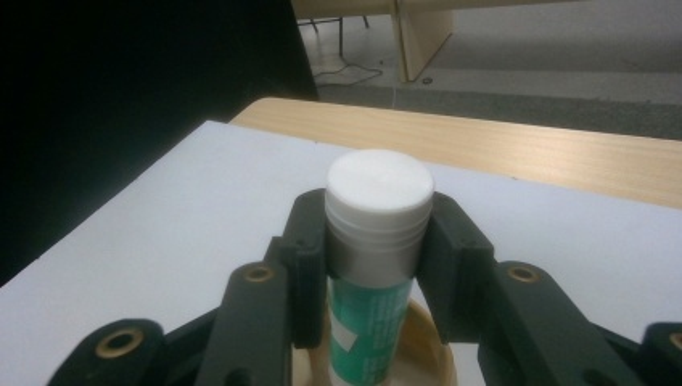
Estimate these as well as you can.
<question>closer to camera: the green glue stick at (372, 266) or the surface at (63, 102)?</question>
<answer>The green glue stick at (372, 266)</answer>
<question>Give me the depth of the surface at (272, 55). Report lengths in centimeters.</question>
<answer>Roughly 118.5 centimeters</answer>
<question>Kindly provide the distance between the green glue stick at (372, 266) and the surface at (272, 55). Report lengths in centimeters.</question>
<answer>Roughly 122.6 centimeters</answer>
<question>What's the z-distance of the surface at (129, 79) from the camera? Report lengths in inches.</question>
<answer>Roughly 32.6 inches</answer>
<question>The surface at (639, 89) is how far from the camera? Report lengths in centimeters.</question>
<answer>Roughly 127.8 centimeters</answer>
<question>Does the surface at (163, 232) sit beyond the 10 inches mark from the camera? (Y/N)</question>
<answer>Y</answer>
